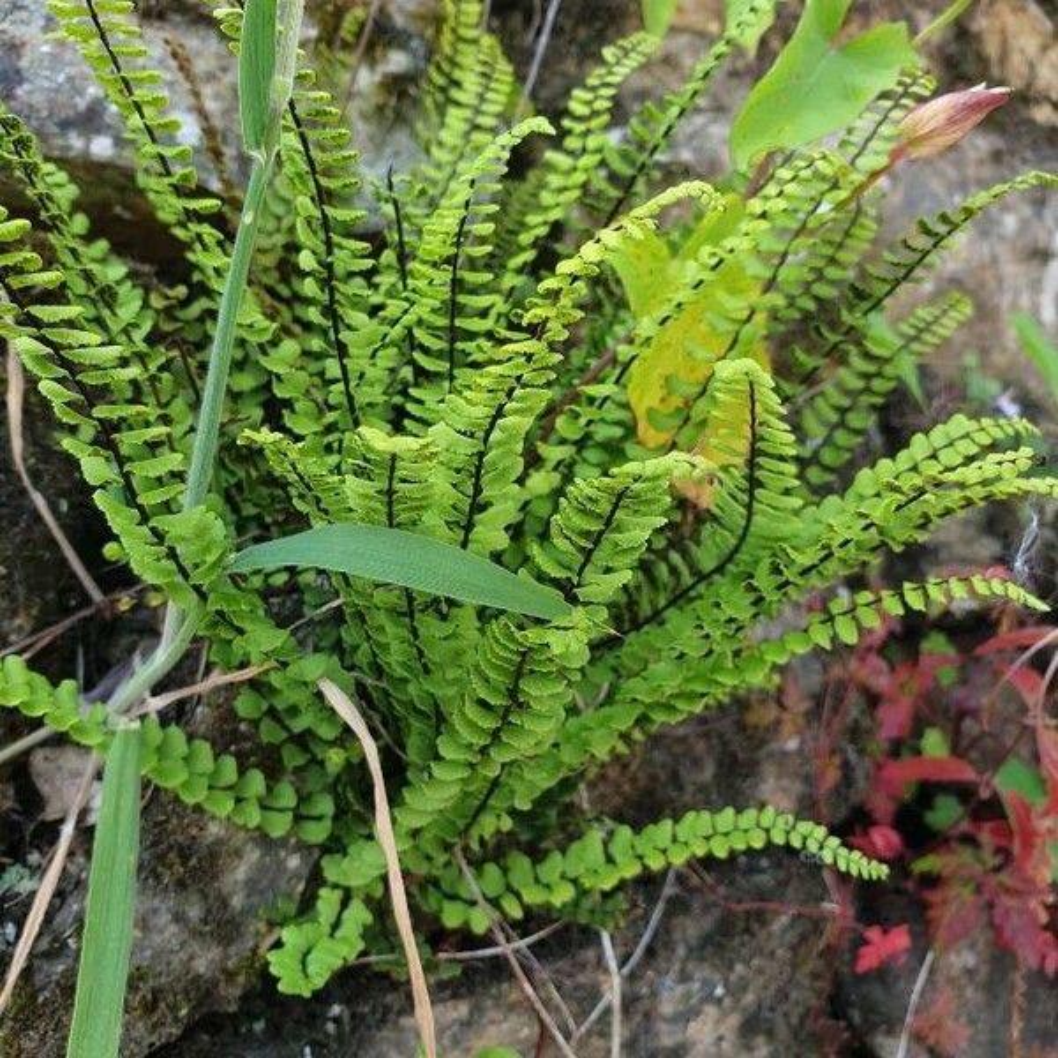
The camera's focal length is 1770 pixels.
depth of the green stem at (223, 364)
Give it in centimetres. Tell me briefly.
39.1 cm.
Quick one: the point at (681, 653) nearer the lens than the green leaflet at (408, 566)? Answer yes or no.
No
depth of the fern frond at (632, 859)
Give it in centimetres. Tell me briefly.
48.9 cm, roughly.
Which one is closer up, the dark fern stem at (330, 268) or the point at (970, 528)? Tell me briefly.
The dark fern stem at (330, 268) sits closer.
How much distance lies between the point at (889, 53) and the fern frond at (632, 859), point to point? Give it in centimetres. Tell me briefly.
They're about 22.6 cm apart.
